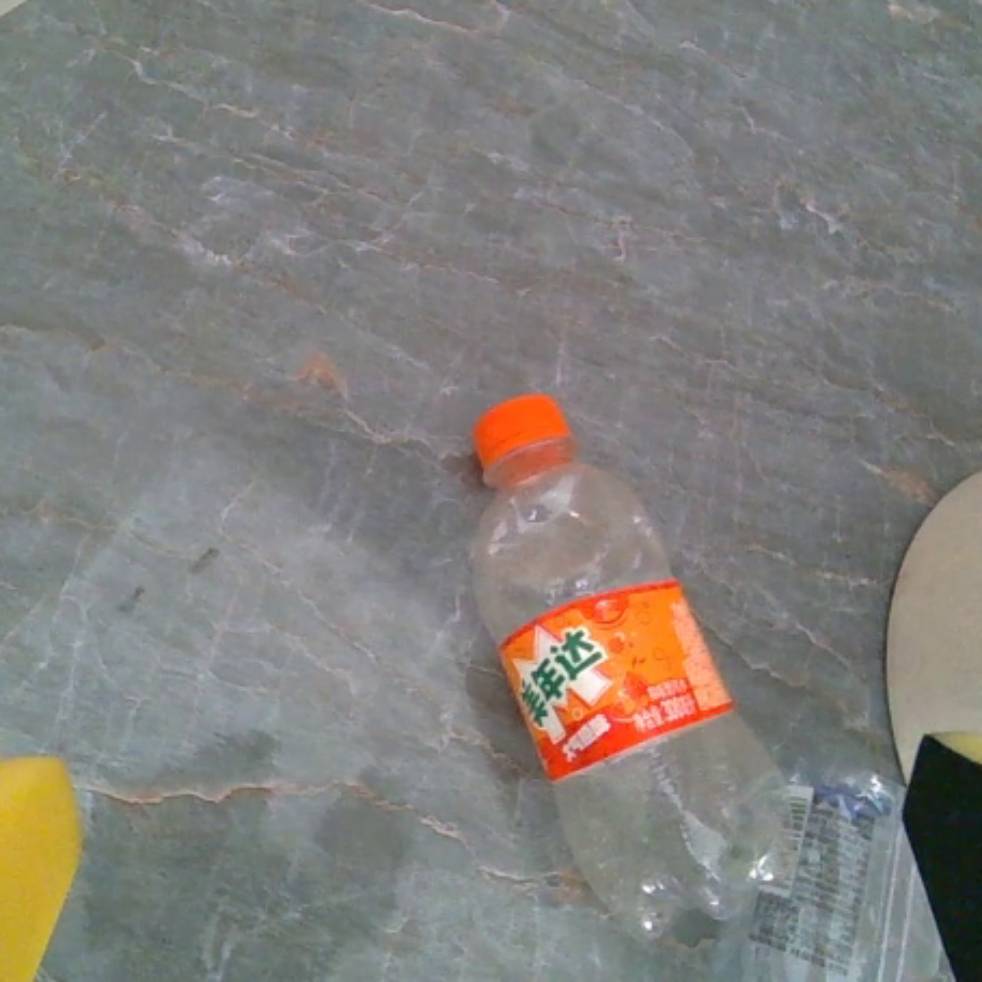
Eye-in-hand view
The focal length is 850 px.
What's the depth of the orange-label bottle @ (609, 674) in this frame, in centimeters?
22.6 centimeters

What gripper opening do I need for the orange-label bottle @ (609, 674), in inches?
2.1 inches

